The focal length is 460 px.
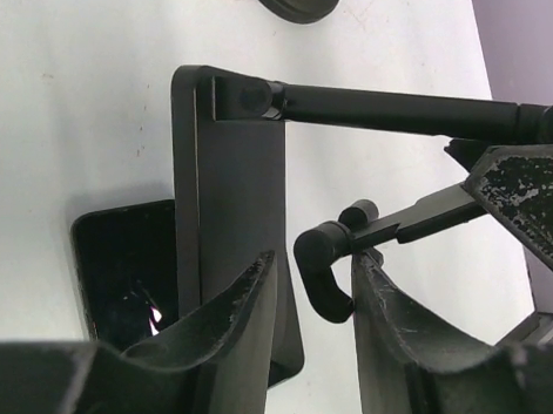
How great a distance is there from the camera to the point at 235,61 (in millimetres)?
351

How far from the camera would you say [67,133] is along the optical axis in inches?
10.96

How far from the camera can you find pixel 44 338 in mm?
262

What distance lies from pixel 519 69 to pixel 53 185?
1.972 feet

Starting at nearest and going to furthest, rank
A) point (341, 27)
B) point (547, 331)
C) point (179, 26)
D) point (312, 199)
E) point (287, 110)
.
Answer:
point (287, 110), point (179, 26), point (312, 199), point (341, 27), point (547, 331)

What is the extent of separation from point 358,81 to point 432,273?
8.28 inches

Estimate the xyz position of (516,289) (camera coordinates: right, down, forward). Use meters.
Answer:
(0.308, 0.106, 0.564)

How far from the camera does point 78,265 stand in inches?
10.64

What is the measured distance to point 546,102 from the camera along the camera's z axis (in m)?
0.588

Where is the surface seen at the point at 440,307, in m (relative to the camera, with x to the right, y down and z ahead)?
(0.173, 0.106, 0.469)

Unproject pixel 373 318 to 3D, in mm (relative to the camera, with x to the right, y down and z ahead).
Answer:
(20, 23, 92)

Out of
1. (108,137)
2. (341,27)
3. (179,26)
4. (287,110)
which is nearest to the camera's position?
(287,110)

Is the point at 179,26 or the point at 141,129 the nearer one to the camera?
the point at 141,129

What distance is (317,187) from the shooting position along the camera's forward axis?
1.270ft

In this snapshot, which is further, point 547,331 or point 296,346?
point 547,331

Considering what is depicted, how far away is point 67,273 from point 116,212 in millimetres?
43

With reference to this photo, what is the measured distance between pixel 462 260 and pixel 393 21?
0.890 ft

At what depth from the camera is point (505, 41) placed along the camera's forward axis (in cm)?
61.2

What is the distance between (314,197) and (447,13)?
32.2 cm

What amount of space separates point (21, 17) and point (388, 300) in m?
0.273

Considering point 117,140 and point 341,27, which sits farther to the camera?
point 341,27

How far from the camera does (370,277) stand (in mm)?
115

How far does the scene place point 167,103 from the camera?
0.316 meters
